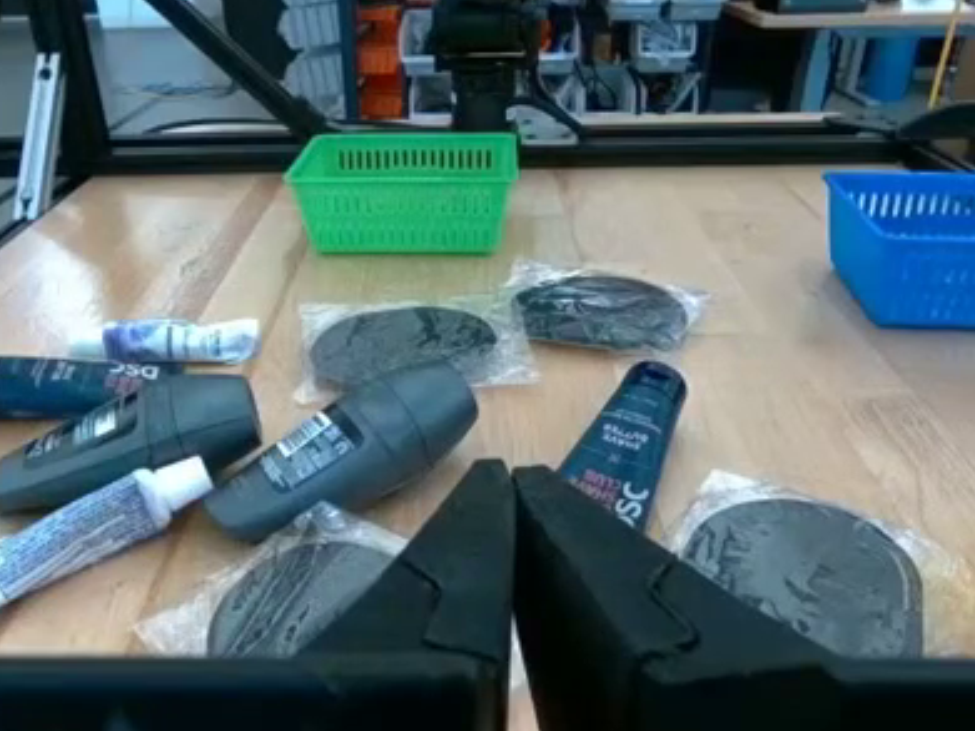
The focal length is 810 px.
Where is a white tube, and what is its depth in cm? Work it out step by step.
Position in the image: (71, 535)
Edge pixels: (60, 508), (85, 568)
Apparent size = √((85 − 60)² + (568 − 508)²) = 65 px
Real size ≈ 2.4 cm
Distance from the camera = focal length × real size / apparent size = 810 × 2.4 / 65 = 29.9 cm
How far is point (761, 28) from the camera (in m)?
2.34
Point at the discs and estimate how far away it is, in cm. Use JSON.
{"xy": [400, 340], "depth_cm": 42.6}
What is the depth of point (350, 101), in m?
2.81
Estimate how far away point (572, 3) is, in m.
2.19
